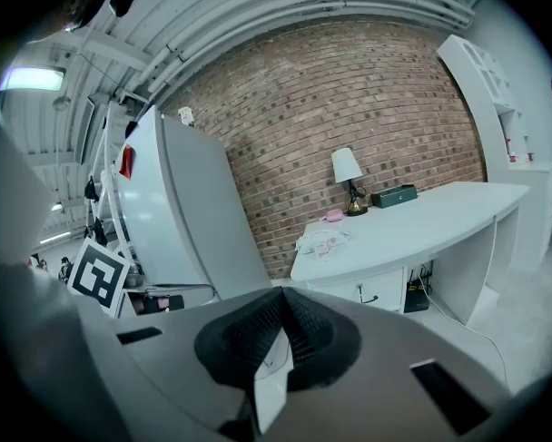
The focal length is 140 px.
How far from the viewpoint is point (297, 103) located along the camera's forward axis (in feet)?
2.614

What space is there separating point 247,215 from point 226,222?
318 mm

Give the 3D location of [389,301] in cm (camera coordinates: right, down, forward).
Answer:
(41.4, 29.9, 36.9)

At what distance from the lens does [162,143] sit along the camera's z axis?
1.422ft

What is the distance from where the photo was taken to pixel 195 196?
588mm

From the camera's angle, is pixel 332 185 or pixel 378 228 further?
pixel 332 185

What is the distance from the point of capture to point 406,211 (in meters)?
0.513

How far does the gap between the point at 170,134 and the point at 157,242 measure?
487 millimetres

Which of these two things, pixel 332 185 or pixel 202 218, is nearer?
pixel 202 218

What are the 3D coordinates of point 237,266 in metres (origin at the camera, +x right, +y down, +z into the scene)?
(-0.220, 0.259, 0.750)

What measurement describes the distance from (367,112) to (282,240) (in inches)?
44.41

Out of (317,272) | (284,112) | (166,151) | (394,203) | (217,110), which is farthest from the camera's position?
(217,110)

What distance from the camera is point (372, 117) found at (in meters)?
0.685

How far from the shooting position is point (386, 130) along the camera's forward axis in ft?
2.231

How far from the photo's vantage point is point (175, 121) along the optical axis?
20.34 inches

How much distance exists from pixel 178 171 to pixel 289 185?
2.222 ft

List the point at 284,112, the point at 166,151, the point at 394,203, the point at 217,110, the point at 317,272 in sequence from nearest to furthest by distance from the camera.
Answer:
the point at 317,272 < the point at 166,151 < the point at 394,203 < the point at 284,112 < the point at 217,110

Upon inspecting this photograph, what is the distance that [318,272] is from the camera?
0.358 metres

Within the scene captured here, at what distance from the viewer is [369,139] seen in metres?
0.732

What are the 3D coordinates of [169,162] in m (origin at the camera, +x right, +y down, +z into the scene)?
(-0.450, -0.246, 0.470)

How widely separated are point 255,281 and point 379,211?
87.9cm

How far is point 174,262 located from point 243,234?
1.570ft

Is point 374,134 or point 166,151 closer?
point 166,151
